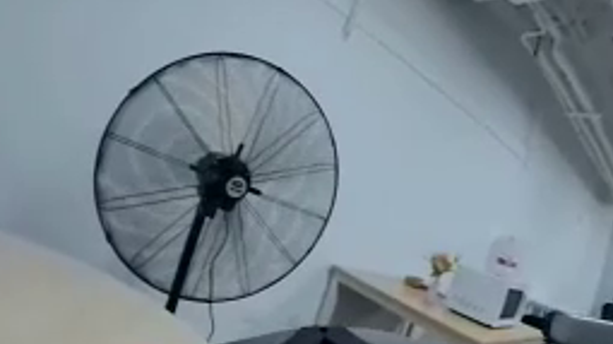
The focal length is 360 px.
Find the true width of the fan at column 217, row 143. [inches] 31.2
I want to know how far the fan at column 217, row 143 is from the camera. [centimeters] 110.5
